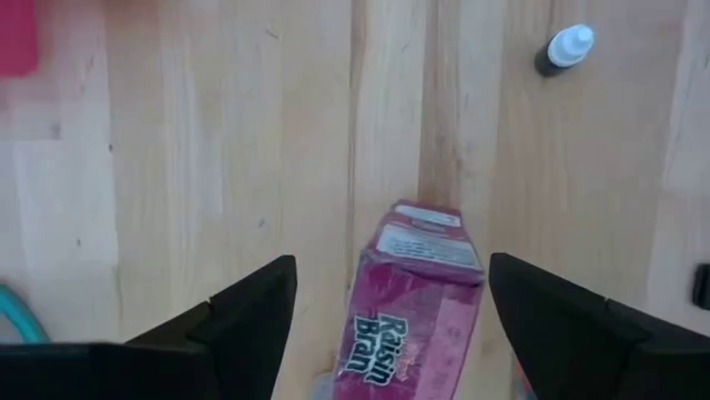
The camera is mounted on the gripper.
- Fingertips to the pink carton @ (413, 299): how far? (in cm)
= 2.1
